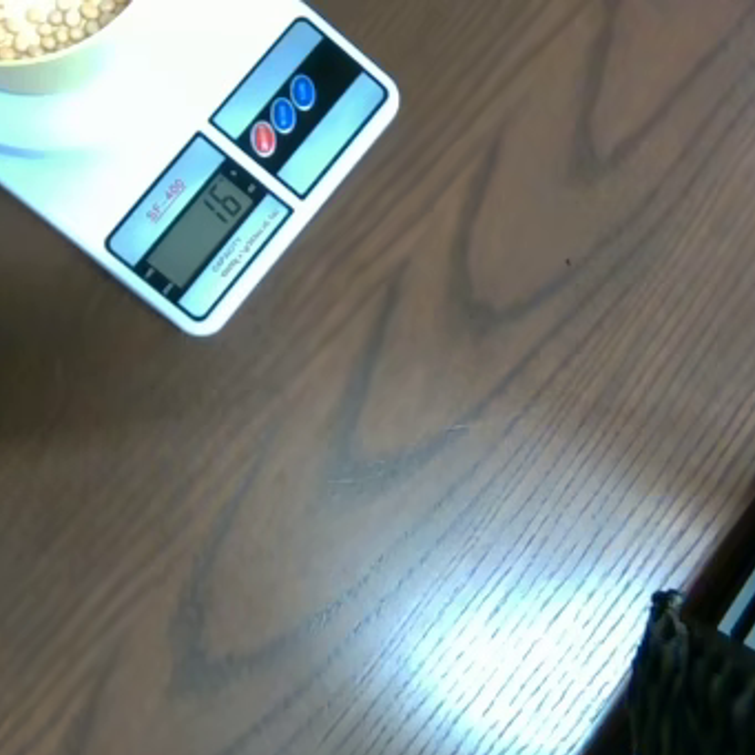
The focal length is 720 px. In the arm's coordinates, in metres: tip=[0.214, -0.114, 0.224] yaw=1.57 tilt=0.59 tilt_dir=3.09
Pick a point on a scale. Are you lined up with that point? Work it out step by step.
Scale: at (215, 109)
Going straight down, the gripper lands at: (278, 541)
Error right in the picture ≈ -0.031 m
Error up in the picture ≈ 0.192 m
Picture right, in the arm's axes = (cos(yaw), sin(yaw)) = (cos(1.57), sin(1.57)) = (0.001, 1.000)
Picture up, in the arm's axes = (-sin(yaw), cos(yaw)) = (-1.000, 0.001)
Move = error right × picture right + error up × picture up = -0.031 × (0.001, 1.000) + 0.192 × (-1.000, 0.001) = (-0.192, -0.031) m
New position = tip + move = (0.214, -0.114) + (-0.192, -0.031) = (0.022, -0.145) m
Distance to move = √((-0.192)² + (-0.031)²) = 0.194 m
Lined up (within 0.02 m)? 0.194 ≥ 0.02, so no
